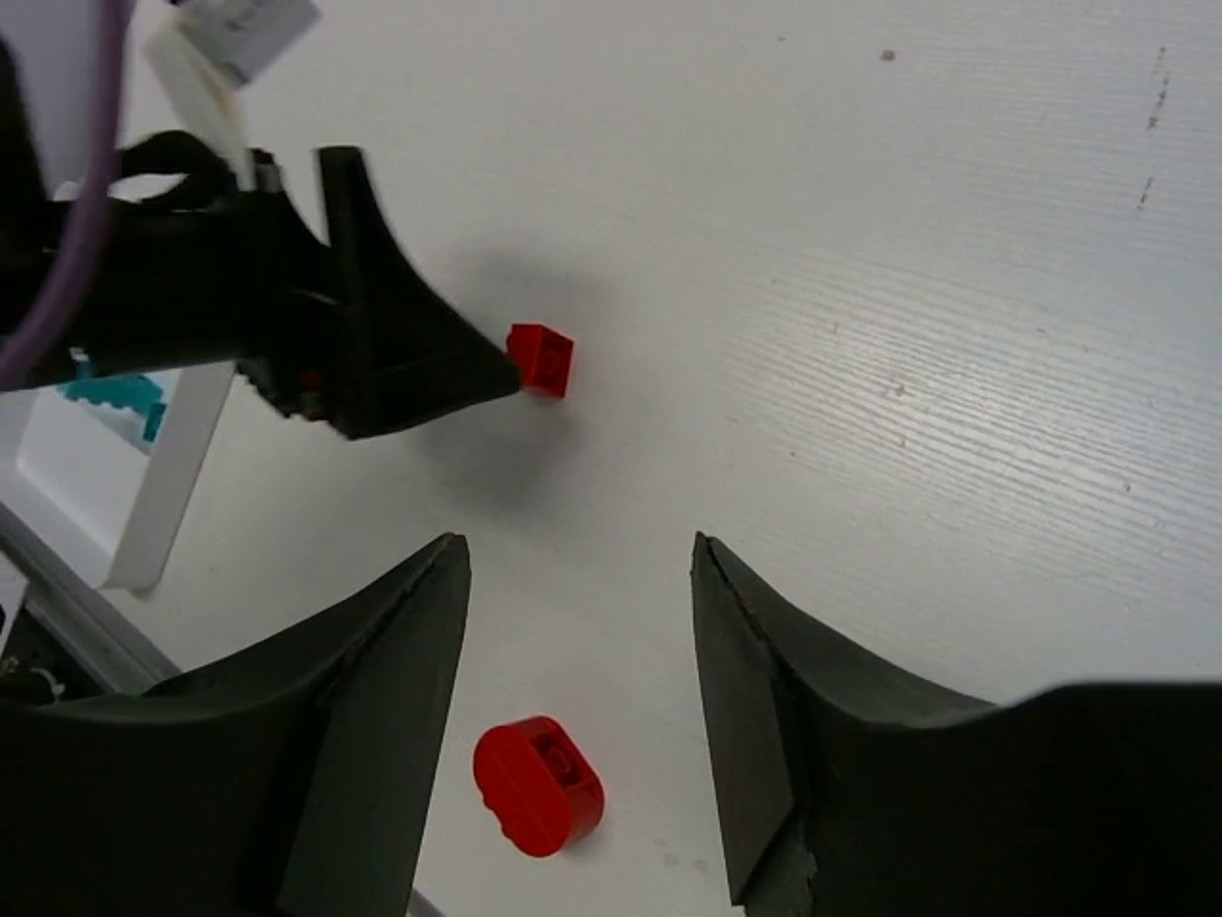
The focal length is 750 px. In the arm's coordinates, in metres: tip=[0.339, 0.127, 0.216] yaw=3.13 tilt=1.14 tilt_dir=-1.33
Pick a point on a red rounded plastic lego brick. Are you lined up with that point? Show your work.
Red rounded plastic lego brick: pixel (545, 797)
Spot straight below the gripper: (819, 587)
Error right in the picture ≈ -0.122 m
Error up in the picture ≈ -0.095 m
Picture right, in the arm's axes = (cos(yaw), sin(yaw)) = (cos(3.13), sin(3.13)) = (-1.000, 0.012)
Picture up, in the arm's axes = (-sin(yaw), cos(yaw)) = (-0.012, -1.000)
Move = error right × picture right + error up × picture up = -0.122 × (-1.000, 0.012) + (-0.095) × (-0.012, -1.000) = (0.123, 0.094) m
Goal = tip + move = (0.339, 0.127) + (0.123, 0.094) = (0.462, 0.221) m
Length of the move = √(0.123² + 0.094²) = 0.155 m
Lined up (within 0.02 m)? 0.155 ≥ 0.02, so no
